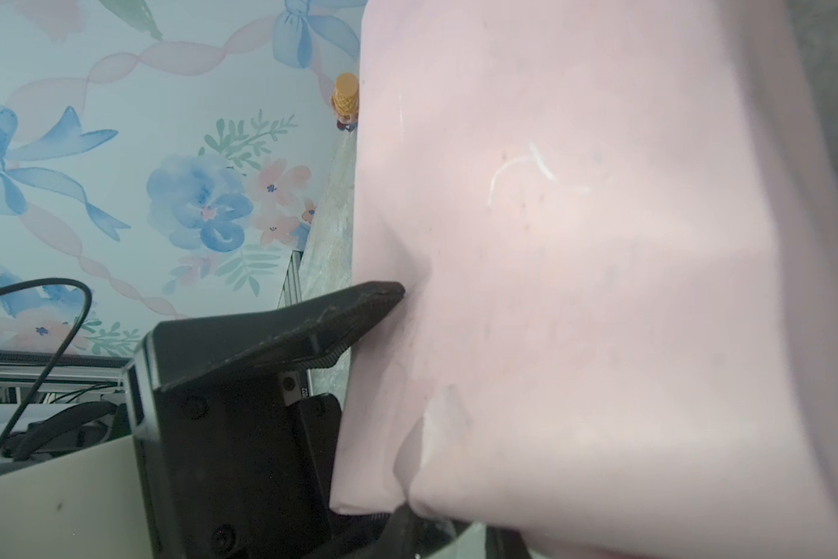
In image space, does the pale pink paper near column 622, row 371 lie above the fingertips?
Yes.
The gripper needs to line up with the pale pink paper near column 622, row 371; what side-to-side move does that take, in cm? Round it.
Approximately 2 cm to the right.
